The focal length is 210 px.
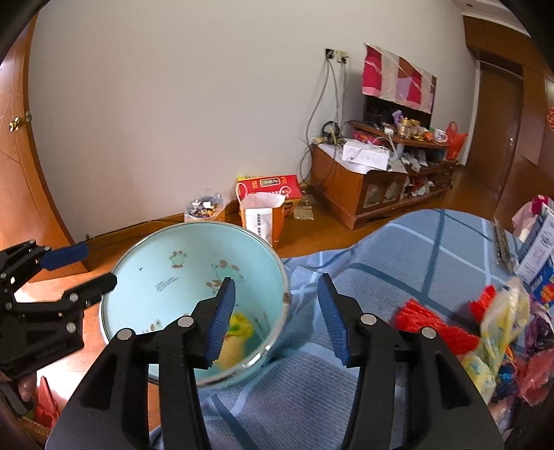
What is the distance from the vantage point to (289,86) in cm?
106.6

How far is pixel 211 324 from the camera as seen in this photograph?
77 mm

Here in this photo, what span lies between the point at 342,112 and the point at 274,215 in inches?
35.88

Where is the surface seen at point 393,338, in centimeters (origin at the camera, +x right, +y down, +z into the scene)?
(4.4, 4.1, 6.2)

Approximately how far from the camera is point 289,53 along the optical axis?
0.937m

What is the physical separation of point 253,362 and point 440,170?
197.6 centimetres

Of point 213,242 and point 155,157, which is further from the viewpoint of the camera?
point 155,157

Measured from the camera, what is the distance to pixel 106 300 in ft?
0.585

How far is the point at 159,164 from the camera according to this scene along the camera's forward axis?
3.430ft

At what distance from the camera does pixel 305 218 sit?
1.310 m

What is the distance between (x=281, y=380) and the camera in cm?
13.7

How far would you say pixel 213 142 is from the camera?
1.110 m

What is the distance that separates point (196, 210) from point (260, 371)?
1.044m

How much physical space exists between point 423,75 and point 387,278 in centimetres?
188.6

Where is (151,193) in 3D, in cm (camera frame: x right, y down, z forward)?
(-72.5, -20.2, 111.4)

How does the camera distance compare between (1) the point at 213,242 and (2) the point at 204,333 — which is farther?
(1) the point at 213,242
